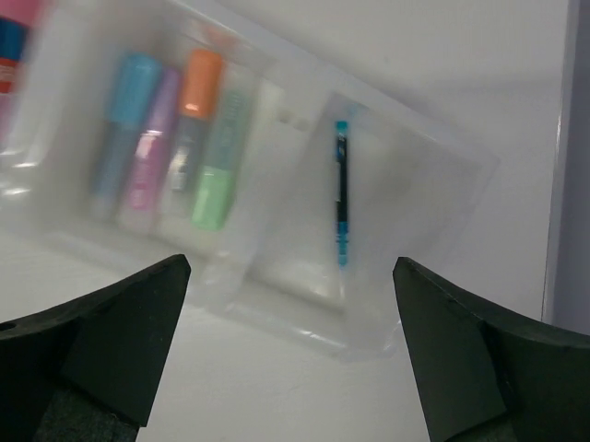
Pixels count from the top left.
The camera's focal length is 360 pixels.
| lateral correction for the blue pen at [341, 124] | 3.3 centimetres to the right. |
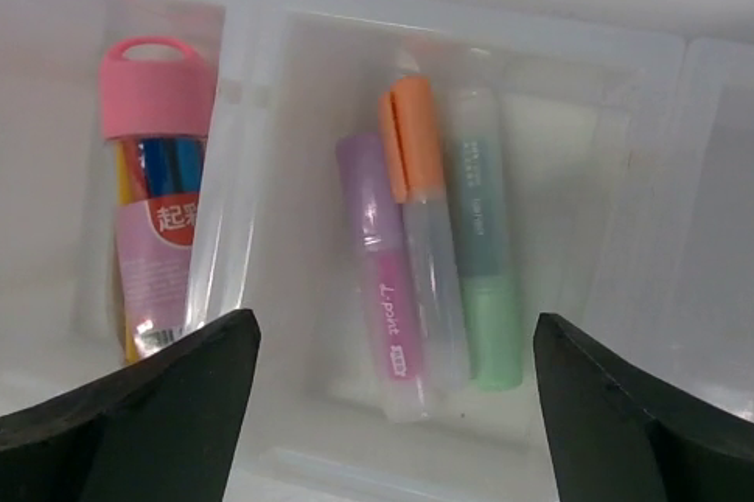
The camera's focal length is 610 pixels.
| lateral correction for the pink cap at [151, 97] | 9.6 centimetres to the left. |
